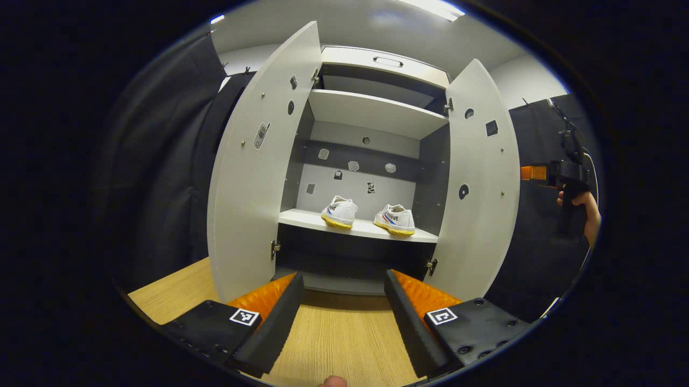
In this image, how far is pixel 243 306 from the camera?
0.074 m

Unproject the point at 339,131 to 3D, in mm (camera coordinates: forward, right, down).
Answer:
(716, -16, -330)

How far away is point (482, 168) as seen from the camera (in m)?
0.303

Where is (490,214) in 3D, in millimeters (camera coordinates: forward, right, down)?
(264, 309, 43)

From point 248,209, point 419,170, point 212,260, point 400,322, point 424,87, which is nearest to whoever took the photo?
point 400,322

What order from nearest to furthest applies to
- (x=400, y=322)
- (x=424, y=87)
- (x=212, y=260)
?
(x=400, y=322), (x=212, y=260), (x=424, y=87)

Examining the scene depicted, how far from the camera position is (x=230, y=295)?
0.643ft

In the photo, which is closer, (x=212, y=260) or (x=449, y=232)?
(x=212, y=260)

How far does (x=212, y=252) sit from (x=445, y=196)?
1.932 feet

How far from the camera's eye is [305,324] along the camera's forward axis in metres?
0.361

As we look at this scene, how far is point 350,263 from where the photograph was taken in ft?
2.221

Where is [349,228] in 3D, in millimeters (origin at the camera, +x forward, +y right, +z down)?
(434, 14, 92)

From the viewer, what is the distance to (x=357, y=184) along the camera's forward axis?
2.432 feet

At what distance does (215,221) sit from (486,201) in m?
0.486

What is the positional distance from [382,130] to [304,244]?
676mm

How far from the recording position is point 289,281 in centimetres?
12.6

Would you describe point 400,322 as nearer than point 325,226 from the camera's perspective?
Yes

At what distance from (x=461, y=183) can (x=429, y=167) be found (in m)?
0.255

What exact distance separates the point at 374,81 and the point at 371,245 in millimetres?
807

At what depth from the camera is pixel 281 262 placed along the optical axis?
56.8cm

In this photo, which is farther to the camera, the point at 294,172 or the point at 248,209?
the point at 294,172

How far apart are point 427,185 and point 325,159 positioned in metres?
0.443

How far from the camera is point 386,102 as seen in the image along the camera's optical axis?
470 mm
